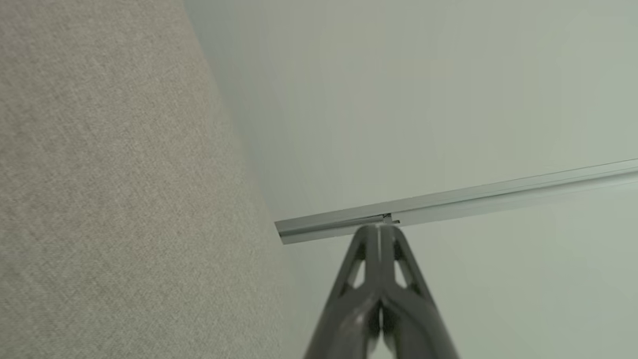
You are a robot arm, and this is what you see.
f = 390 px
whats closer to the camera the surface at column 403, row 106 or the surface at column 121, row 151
The surface at column 121, row 151

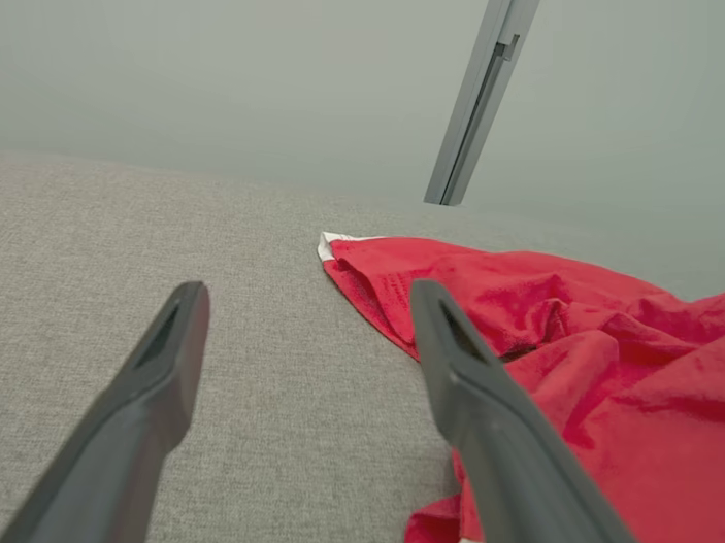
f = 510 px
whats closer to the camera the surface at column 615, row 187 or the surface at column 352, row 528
The surface at column 352, row 528

